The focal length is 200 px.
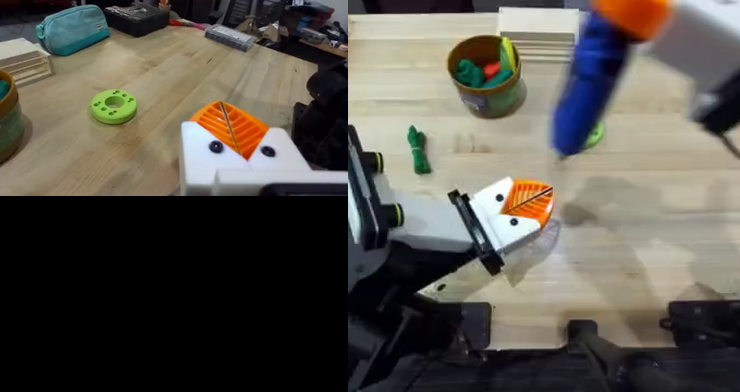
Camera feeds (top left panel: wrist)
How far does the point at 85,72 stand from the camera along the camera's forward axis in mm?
493

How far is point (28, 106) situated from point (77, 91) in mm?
92

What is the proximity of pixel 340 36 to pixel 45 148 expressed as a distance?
87.94 inches

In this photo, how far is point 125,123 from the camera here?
1.241 ft

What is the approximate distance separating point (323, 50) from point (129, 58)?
1819mm

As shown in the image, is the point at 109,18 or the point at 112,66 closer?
the point at 112,66

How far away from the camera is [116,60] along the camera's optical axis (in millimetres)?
562

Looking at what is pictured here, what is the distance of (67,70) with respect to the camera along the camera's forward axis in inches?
19.12

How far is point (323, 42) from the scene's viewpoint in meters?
1.69

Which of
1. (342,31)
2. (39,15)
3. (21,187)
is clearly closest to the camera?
(21,187)

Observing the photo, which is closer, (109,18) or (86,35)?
(86,35)

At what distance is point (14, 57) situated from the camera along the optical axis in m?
0.40

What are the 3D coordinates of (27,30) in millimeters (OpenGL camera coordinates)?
(-914, 439, -1247)

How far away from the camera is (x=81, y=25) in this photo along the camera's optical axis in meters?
0.57

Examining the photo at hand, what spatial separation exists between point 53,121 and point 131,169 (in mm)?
171

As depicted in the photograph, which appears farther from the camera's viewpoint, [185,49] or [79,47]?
[185,49]

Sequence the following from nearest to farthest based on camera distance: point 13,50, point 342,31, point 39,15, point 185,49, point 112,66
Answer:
point 13,50 < point 112,66 < point 185,49 < point 39,15 < point 342,31

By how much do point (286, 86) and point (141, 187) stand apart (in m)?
0.54

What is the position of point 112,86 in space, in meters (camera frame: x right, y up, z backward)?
(-0.139, 0.031, -0.463)

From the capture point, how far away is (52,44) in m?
0.50

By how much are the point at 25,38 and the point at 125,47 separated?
0.96 meters

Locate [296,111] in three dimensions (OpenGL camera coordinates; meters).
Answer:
(0.313, -0.027, -0.501)

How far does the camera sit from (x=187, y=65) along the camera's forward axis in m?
0.61
